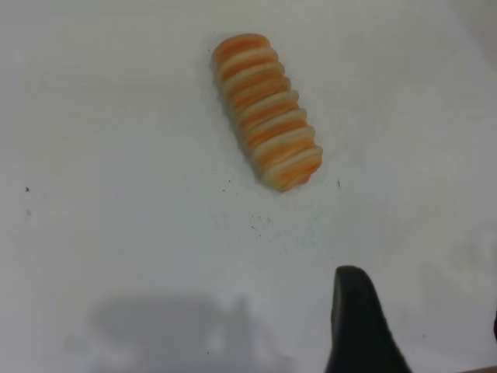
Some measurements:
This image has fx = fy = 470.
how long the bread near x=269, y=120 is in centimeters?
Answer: 14.5
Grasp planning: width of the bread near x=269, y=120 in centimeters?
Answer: 6.1
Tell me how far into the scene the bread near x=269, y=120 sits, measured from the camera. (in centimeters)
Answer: 40.9
